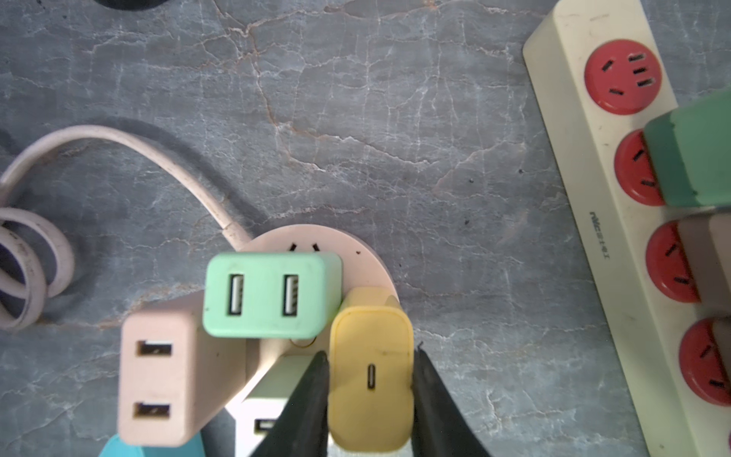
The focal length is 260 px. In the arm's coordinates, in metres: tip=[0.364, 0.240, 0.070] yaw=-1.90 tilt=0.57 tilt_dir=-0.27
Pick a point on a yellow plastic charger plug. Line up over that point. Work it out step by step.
Yellow plastic charger plug: at (371, 395)
Where the gripper would land: (368, 368)
Error right in the image ≈ 0.001 m
Error up in the image ≈ -0.001 m
Image right, in the arm's axes = (cos(yaw), sin(yaw)) = (cos(-1.90), sin(-1.90)) = (-0.323, -0.946)
Image up, in the arm's axes = (-sin(yaw), cos(yaw)) = (0.946, -0.323)
Move = error right × image right + error up × image up = 0.001 × (-0.323, -0.946) + (-0.001) × (0.946, -0.323) = (-0.001, -0.001) m
Target = tip + move = (0.364, 0.240) + (-0.001, -0.001) = (0.363, 0.239) m
Distance to move = √((-0.001)² + (-0.001)²) = 0.001 m
Already lined up (within 0.02 m)? 0.001 < 0.02, so yes
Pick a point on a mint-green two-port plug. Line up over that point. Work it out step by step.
Mint-green two-port plug: at (270, 295)
Where the gripper would land: (368, 368)
Error right in the image ≈ -0.032 m
Error up in the image ≈ 0.026 m
Image right, in the arm's axes = (cos(yaw), sin(yaw)) = (cos(-1.90), sin(-1.90)) = (-0.323, -0.946)
Image up, in the arm's axes = (-sin(yaw), cos(yaw)) = (0.946, -0.323)
Move = error right × image right + error up × image up = -0.032 × (-0.323, -0.946) + 0.026 × (0.946, -0.323) = (0.035, 0.022) m
Target = tip + move = (0.364, 0.240) + (0.035, 0.022) = (0.399, 0.262) m
Distance to move = √(0.035² + 0.022²) = 0.041 m
Already lined up (within 0.02 m)? 0.041 ≥ 0.02, so no
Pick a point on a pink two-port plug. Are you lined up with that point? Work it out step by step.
Pink two-port plug: at (161, 373)
Where the gripper would land: (368, 368)
Error right in the image ≈ -0.067 m
Error up in the image ≈ 0.002 m
Image right, in the arm's axes = (cos(yaw), sin(yaw)) = (cos(-1.90), sin(-1.90)) = (-0.323, -0.946)
Image up, in the arm's axes = (-sin(yaw), cos(yaw)) = (0.946, -0.323)
Move = error right × image right + error up × image up = -0.067 × (-0.323, -0.946) + 0.002 × (0.946, -0.323) = (0.024, 0.063) m
Target = tip + move = (0.364, 0.240) + (0.024, 0.063) = (0.388, 0.303) m
Distance to move = √(0.024² + 0.063²) = 0.067 m
Lined up (within 0.02 m)? 0.067 ≥ 0.02, so no
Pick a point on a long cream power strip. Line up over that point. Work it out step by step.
Long cream power strip: at (601, 197)
Where the gripper would land: (368, 368)
Error right in the image ≈ 0.123 m
Error up in the image ≈ 0.067 m
Image right, in the arm's axes = (cos(yaw), sin(yaw)) = (cos(-1.90), sin(-1.90)) = (-0.323, -0.946)
Image up, in the arm's axes = (-sin(yaw), cos(yaw)) = (0.946, -0.323)
Move = error right × image right + error up × image up = 0.123 × (-0.323, -0.946) + 0.067 × (0.946, -0.323) = (0.024, -0.138) m
Target = tip + move = (0.364, 0.240) + (0.024, -0.138) = (0.388, 0.102) m
Distance to move = √(0.024² + (-0.138)²) = 0.140 m
Already lined up (within 0.02 m)? 0.140 ≥ 0.02, so no
